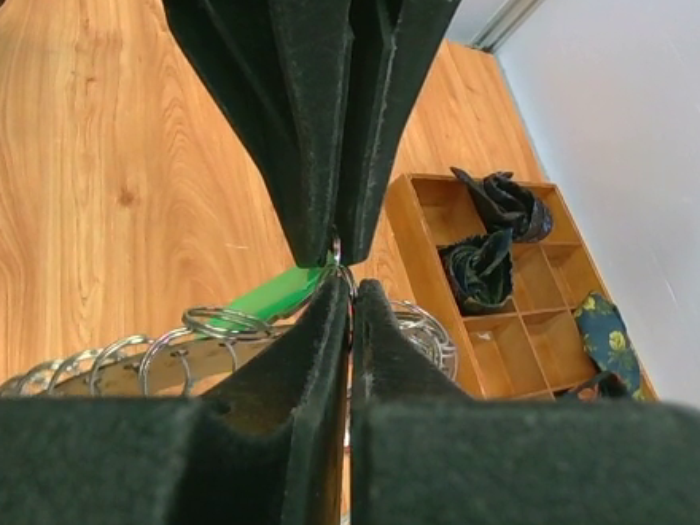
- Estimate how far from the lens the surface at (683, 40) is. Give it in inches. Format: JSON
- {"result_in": 29.2}
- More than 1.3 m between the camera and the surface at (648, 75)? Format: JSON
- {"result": false}
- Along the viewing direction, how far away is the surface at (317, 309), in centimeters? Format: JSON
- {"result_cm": 12.1}
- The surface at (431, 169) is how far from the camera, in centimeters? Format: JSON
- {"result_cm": 77.3}
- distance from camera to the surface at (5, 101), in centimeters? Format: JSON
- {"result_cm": 52.8}
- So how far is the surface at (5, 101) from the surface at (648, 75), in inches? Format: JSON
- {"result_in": 29.2}
